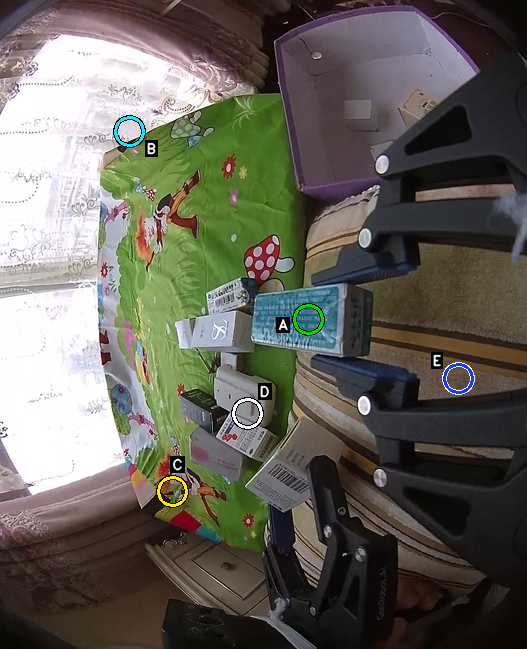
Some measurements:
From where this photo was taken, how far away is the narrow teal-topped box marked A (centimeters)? About 11.2 cm
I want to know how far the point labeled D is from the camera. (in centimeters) About 30.2 cm
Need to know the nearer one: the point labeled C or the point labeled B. The point labeled C
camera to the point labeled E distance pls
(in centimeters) About 8.9 cm
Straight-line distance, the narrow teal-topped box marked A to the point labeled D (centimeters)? About 22.6 cm
